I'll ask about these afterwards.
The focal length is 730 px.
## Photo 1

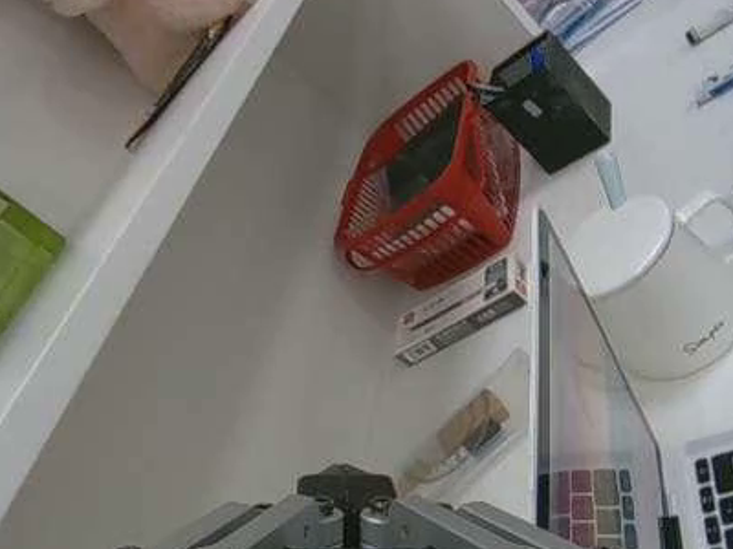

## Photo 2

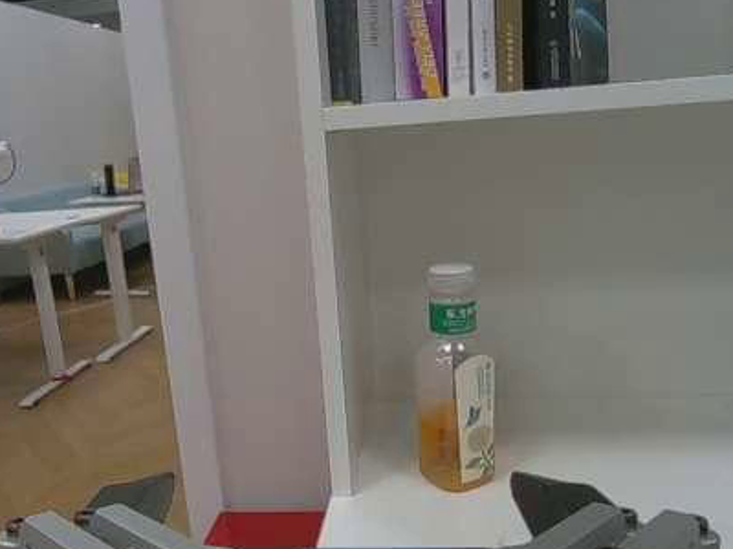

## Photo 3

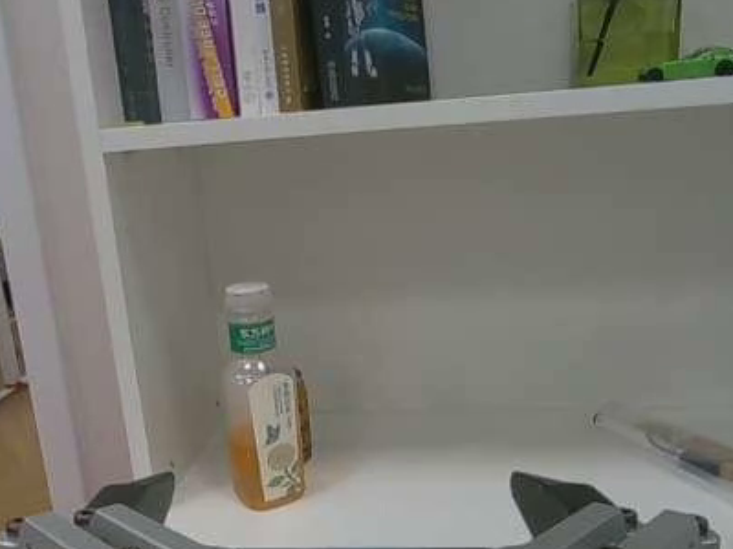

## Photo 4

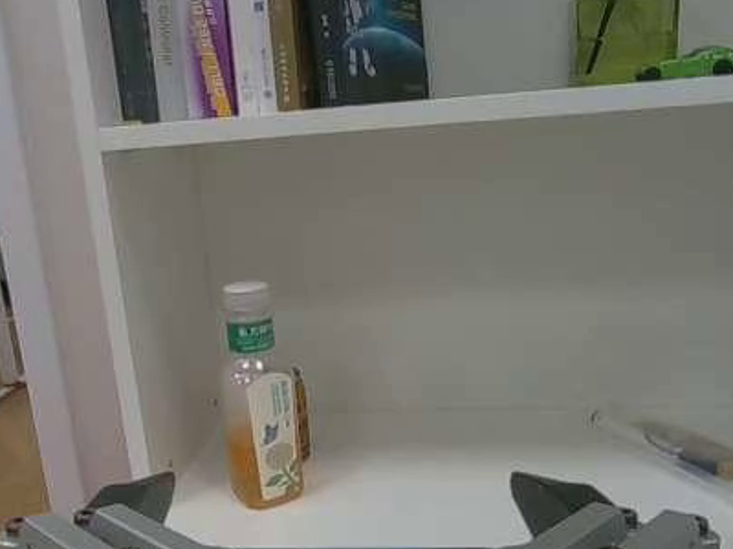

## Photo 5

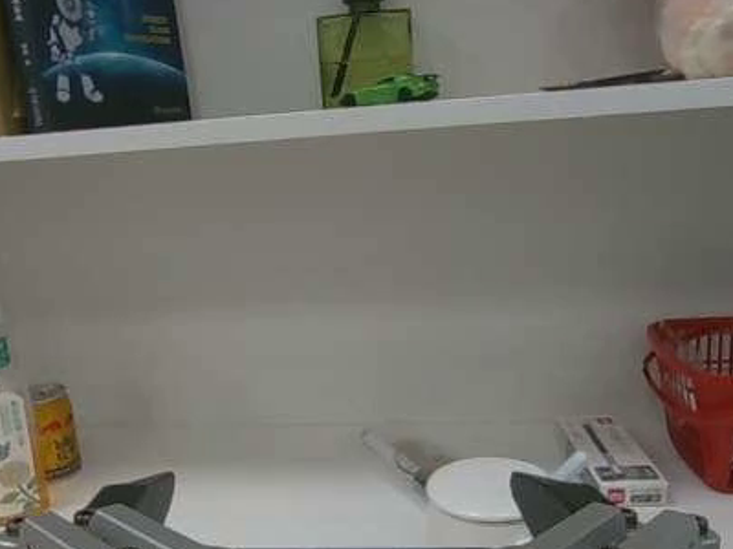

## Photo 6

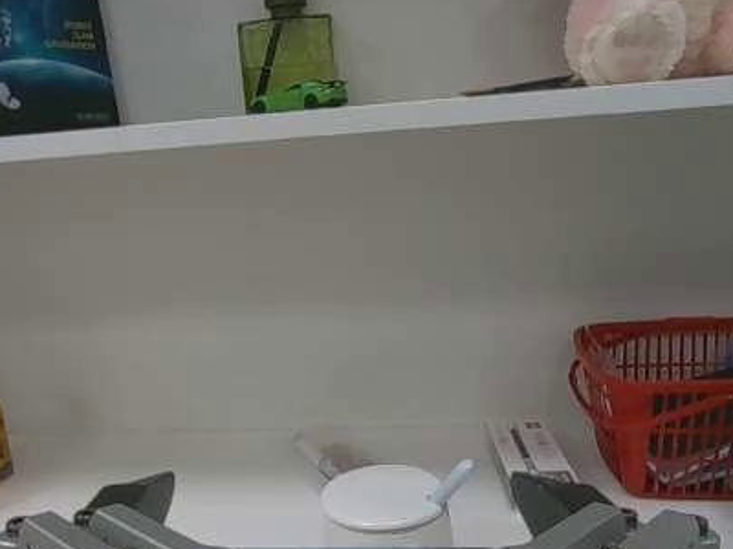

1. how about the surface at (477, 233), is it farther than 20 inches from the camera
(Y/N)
Y
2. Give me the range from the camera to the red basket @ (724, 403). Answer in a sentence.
Relative to the camera, the red basket @ (724, 403) sits at a depth of 22 inches.
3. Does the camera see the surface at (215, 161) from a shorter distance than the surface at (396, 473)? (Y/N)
N
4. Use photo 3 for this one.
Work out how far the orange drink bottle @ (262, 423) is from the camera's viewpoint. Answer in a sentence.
The scene depth at the orange drink bottle @ (262, 423) is 24 inches.
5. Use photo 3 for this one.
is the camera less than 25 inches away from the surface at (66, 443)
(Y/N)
N
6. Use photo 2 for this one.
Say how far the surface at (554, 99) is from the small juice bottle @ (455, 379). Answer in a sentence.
As the crow flies, the surface at (554, 99) to the small juice bottle @ (455, 379) is 9 inches.
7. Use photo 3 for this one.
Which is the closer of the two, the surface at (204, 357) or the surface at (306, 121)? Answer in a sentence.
Of the surface at (204, 357) and the surface at (306, 121), the shallower in depth is the surface at (306, 121).
